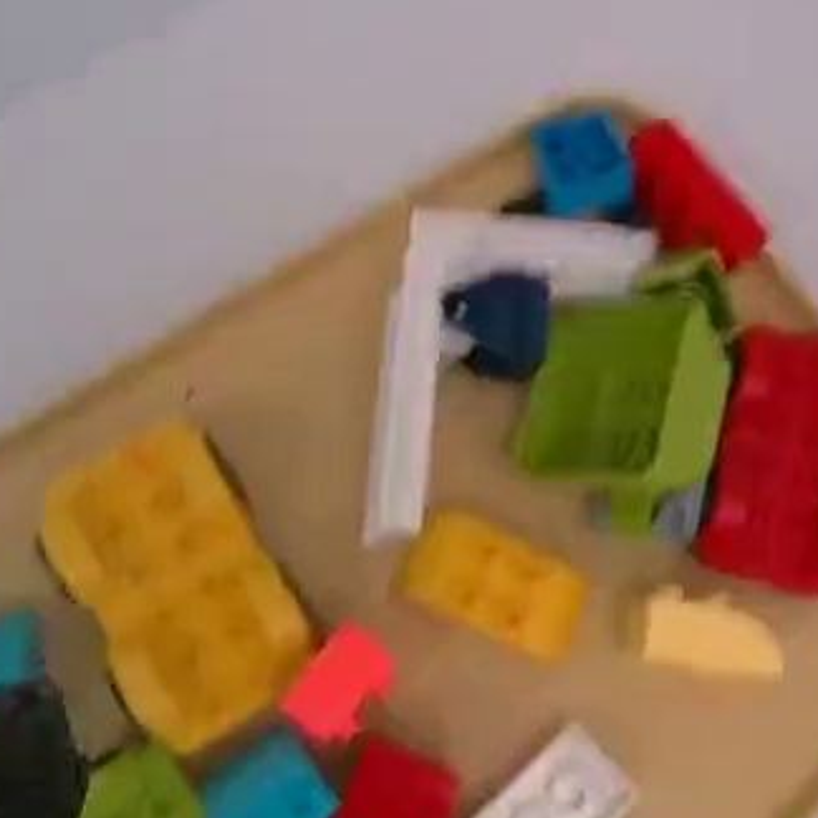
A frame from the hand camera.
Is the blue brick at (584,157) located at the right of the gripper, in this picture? yep
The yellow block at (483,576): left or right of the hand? left
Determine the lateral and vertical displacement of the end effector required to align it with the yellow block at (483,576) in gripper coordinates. left by 23 mm; down by 134 mm
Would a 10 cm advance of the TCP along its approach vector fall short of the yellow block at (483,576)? yep
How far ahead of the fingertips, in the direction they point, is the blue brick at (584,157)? 305 mm
